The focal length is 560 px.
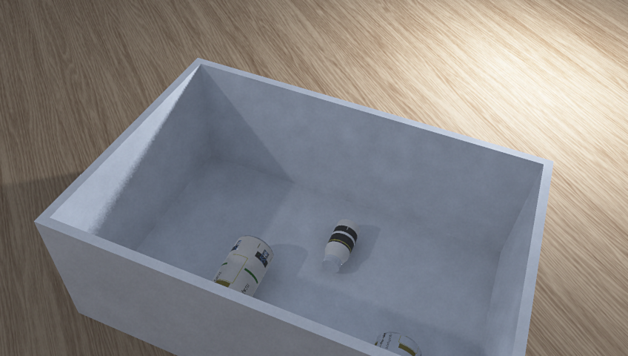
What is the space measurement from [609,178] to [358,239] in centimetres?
54.8

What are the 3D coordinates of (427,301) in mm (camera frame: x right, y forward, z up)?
(183, 897, -199)

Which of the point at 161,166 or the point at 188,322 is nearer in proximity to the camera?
the point at 188,322

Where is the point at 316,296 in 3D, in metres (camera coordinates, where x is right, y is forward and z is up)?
(0.004, 0.893, -0.190)

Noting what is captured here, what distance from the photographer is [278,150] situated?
1.019 metres

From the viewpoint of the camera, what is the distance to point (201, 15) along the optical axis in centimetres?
147.3

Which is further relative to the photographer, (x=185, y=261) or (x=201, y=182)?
(x=201, y=182)

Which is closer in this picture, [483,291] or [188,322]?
[188,322]

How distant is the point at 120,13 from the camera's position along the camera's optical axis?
1.458 meters

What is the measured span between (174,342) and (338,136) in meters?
0.413

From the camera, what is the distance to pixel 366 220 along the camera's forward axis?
1.008 meters

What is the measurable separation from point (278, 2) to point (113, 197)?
0.902 m

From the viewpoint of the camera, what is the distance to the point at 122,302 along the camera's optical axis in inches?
30.00

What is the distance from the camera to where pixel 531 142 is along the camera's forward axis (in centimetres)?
118.6

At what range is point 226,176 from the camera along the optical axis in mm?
1065

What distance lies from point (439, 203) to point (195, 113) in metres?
0.455

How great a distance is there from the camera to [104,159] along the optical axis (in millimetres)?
778
